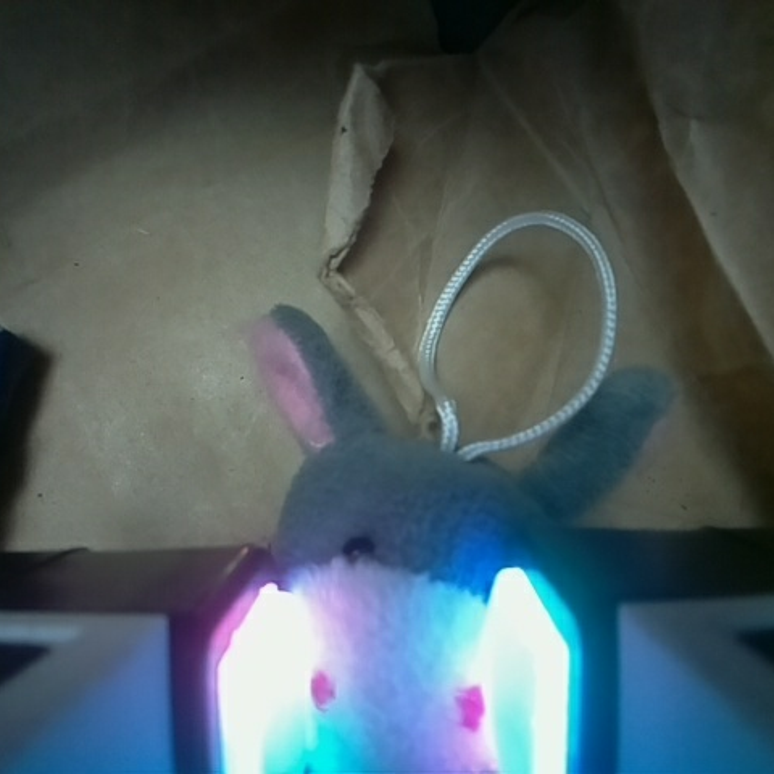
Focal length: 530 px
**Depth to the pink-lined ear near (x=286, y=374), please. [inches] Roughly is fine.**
4

